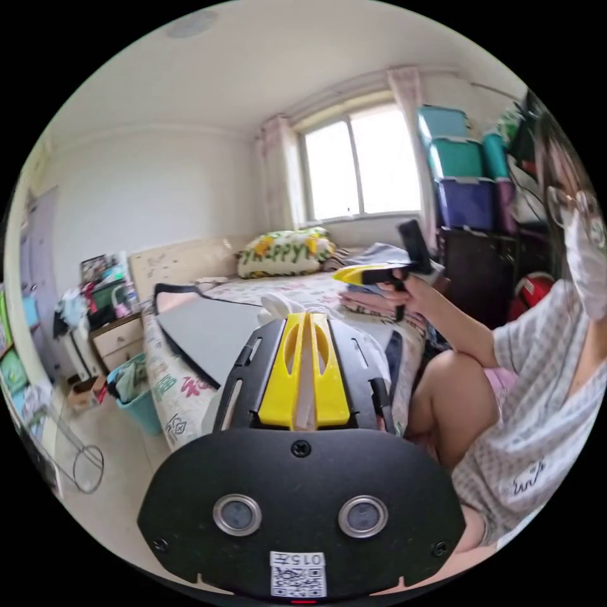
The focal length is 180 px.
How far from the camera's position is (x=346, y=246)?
2.038 meters

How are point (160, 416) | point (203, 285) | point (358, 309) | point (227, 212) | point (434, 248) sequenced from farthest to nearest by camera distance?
1. point (227, 212)
2. point (203, 285)
3. point (434, 248)
4. point (358, 309)
5. point (160, 416)

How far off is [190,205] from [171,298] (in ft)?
4.649

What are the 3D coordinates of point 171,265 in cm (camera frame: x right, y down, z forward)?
(-163.6, -52.7, 178.6)

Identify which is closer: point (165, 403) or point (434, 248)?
point (165, 403)

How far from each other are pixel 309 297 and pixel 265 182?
2.319m

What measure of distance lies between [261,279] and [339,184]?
163.4cm

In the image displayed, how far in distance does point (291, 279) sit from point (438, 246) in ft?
4.460

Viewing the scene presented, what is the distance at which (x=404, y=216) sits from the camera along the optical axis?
1561mm

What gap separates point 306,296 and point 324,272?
33.04 inches

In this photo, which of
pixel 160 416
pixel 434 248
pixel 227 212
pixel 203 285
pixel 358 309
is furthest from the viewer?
pixel 227 212

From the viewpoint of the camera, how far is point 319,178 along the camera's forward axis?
2.140 metres

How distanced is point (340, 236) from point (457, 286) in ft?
4.736

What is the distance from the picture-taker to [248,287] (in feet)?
5.296

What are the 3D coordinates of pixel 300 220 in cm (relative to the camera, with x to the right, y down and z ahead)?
(-6.4, -124.0, 231.8)

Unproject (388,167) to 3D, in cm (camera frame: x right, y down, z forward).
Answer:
(99.7, -167.2, 157.3)

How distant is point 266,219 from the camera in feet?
8.266

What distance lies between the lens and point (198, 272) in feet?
6.682

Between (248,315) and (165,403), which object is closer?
(165,403)

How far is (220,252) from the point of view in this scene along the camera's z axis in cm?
227.1

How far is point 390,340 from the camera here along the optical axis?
498 millimetres

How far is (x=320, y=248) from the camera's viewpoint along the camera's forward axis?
5.740 ft

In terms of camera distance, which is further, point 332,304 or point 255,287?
point 255,287
